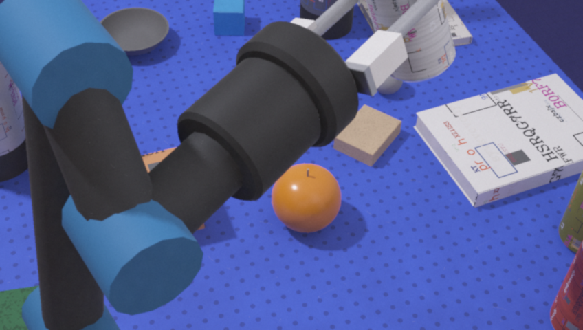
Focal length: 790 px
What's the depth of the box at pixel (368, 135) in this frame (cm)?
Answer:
95.1
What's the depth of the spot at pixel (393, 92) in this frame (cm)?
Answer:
102.1
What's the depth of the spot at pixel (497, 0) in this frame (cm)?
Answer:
243.5
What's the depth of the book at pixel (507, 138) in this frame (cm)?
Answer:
94.9
